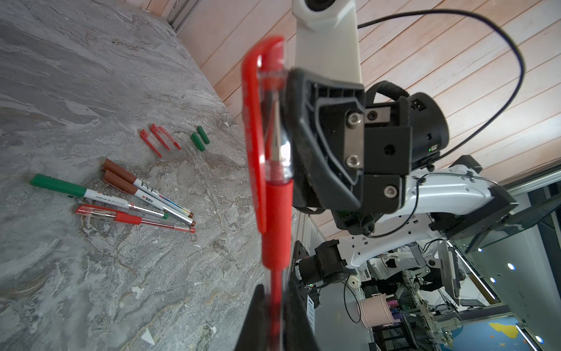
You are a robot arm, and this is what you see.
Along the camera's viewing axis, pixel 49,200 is 208 mm out.
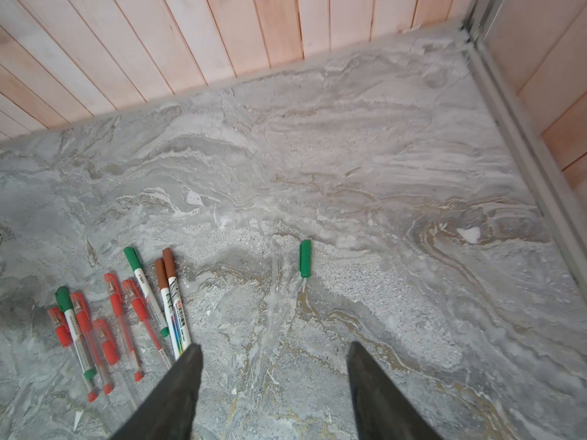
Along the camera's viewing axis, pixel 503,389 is 237 mm out.
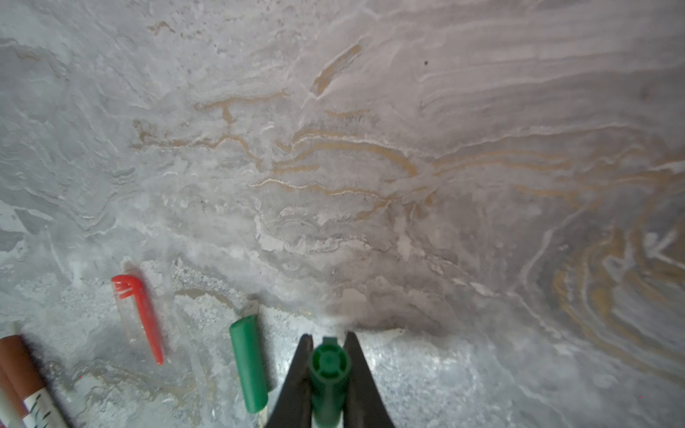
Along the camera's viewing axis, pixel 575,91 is 77 mm out.
